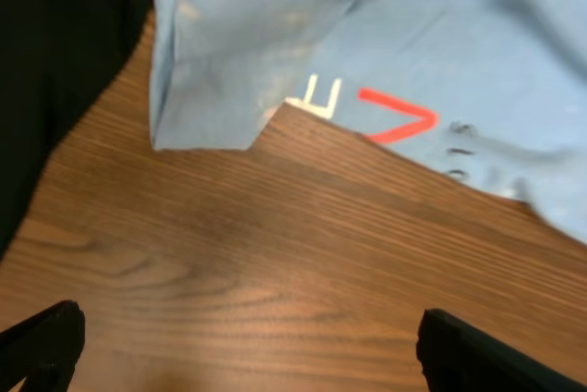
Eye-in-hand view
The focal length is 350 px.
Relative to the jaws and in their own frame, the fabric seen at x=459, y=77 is five inches right, two inches up and six inches forward.
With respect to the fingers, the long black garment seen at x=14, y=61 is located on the left.
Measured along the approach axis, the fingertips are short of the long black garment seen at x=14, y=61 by five inches.
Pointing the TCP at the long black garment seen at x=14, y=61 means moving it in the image up.
